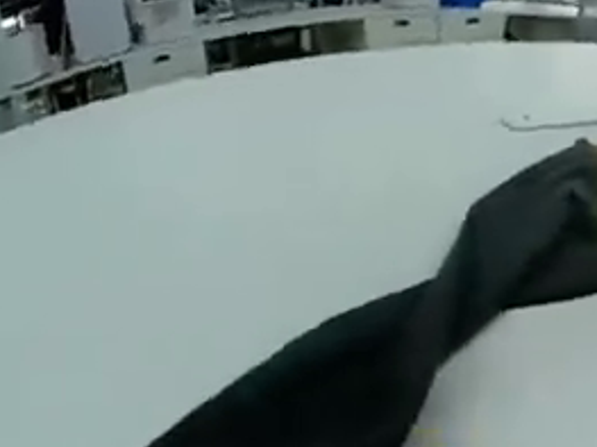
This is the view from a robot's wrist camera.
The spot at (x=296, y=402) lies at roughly 17.8 centimetres from the camera.
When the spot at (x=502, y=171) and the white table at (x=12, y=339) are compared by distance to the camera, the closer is the white table at (x=12, y=339).
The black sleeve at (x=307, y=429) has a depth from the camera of 16.9 centimetres.
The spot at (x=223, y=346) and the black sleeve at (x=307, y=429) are 7.7 centimetres apart.
